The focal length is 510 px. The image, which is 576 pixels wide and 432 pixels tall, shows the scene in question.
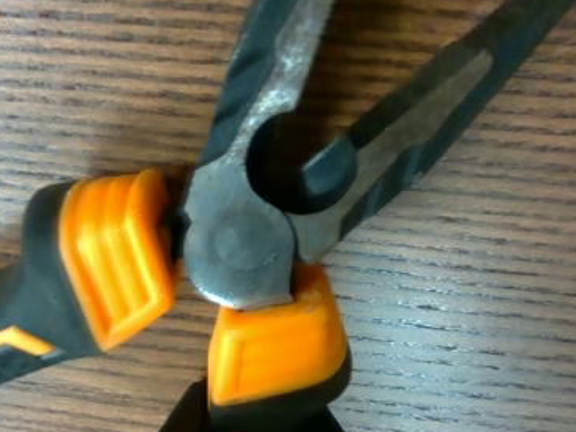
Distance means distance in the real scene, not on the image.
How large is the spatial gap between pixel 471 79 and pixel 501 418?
0.067m

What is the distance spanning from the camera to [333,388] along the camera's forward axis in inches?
2.89

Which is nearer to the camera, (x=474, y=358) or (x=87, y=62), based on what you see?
(x=87, y=62)

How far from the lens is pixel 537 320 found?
0.296 ft

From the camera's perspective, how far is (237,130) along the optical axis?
0.217ft

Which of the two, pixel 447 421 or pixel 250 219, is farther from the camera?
pixel 447 421

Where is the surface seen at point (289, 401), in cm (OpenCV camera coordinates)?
(0.0, 2.6, 7.2)

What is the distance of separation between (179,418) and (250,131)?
0.143ft

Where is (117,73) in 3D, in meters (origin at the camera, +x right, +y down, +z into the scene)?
(-0.024, -0.020, 0.070)

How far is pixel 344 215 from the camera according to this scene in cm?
7.3

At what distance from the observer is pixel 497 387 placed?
9.6cm

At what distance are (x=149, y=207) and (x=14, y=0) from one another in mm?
33

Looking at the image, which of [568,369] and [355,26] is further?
[568,369]

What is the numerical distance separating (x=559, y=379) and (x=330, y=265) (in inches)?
1.94

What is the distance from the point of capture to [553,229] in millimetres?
82

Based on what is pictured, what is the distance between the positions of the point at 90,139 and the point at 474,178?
2.27 inches

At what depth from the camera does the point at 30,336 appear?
0.071 m

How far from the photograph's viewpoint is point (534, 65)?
0.072 metres

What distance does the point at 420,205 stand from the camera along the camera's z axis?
0.263 feet

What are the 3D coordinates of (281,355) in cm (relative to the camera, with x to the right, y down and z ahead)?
(-0.1, 1.9, 7.1)

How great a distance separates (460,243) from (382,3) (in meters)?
0.039
